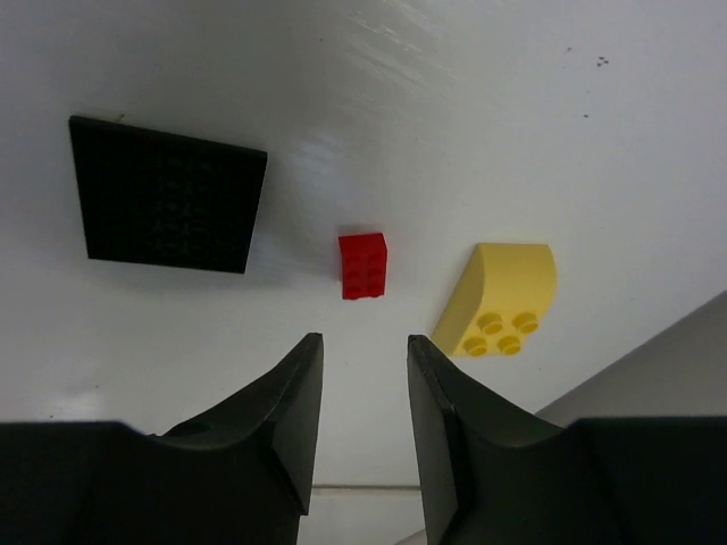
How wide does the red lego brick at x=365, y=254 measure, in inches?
Maybe 0.6 in.

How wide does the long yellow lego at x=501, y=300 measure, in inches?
Maybe 1.4 in.

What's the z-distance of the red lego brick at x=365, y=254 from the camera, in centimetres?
It's roughly 15.1 cm from the lens.

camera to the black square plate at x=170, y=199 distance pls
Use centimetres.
The black square plate at x=170, y=199 sits about 12.8 cm away.

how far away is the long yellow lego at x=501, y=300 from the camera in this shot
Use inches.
Roughly 6.6 in.

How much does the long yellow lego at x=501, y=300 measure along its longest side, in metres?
That's around 0.052 m.

